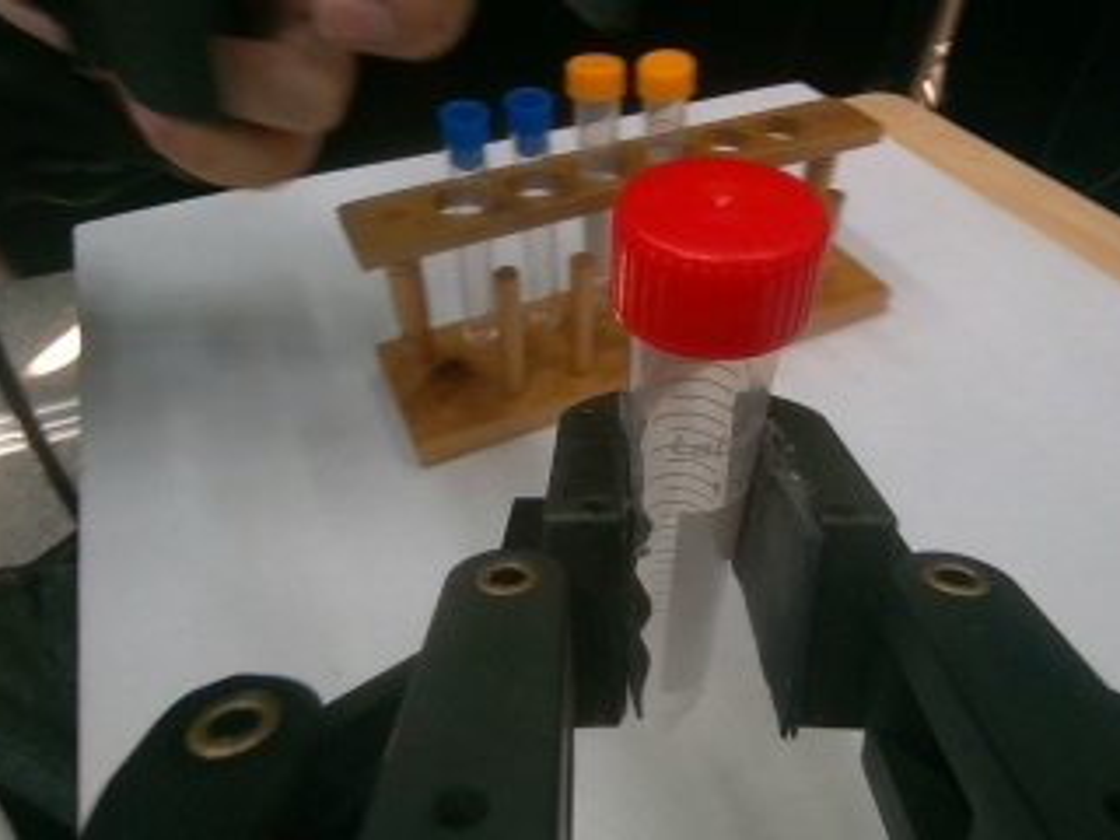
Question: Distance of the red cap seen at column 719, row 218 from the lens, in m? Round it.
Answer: 0.06

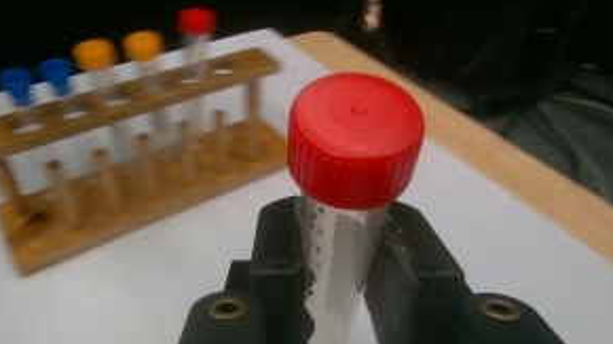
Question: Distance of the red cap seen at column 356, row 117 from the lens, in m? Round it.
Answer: 0.06

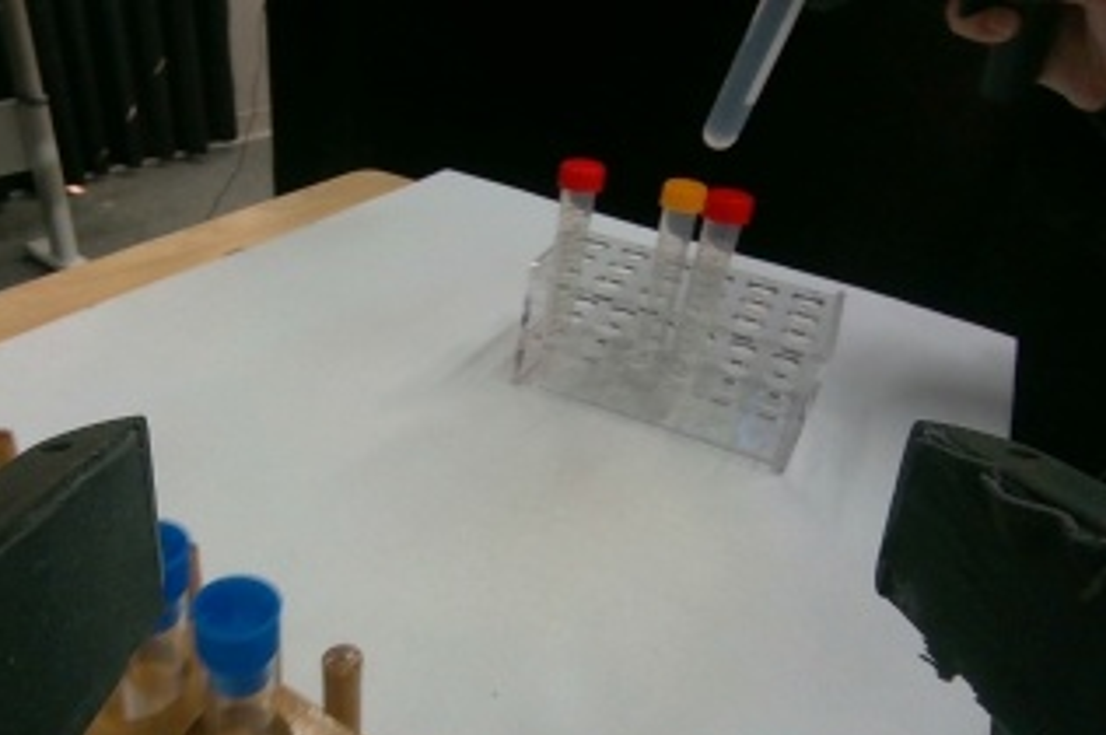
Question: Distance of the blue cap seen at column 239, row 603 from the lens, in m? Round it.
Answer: 0.14

